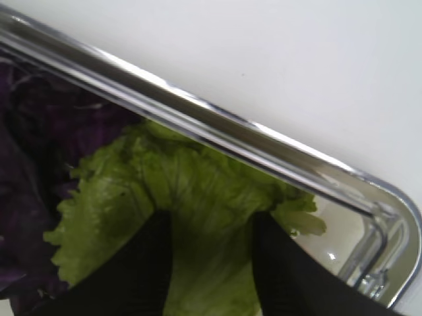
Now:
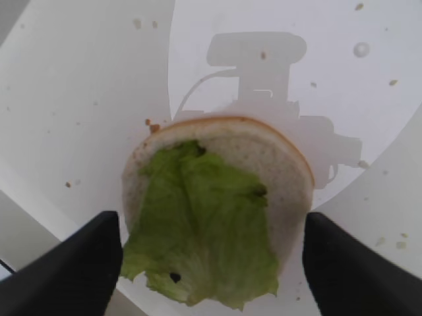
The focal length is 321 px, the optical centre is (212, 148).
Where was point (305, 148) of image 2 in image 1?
out of view
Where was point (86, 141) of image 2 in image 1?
out of view
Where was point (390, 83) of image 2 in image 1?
out of view
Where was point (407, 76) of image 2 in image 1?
out of view
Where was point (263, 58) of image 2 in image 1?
out of view
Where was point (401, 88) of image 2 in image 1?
out of view
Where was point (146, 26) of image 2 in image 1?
out of view
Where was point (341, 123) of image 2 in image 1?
out of view
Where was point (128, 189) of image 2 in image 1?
out of view
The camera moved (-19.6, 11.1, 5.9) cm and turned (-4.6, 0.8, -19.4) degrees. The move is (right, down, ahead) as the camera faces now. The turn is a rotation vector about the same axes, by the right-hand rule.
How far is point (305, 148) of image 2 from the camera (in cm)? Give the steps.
Same point in image 1: out of view, so can't triangulate
Depth: about 14.4 cm
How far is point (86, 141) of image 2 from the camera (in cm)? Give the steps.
Same point in image 1: out of view, so can't triangulate
Depth: about 15.8 cm
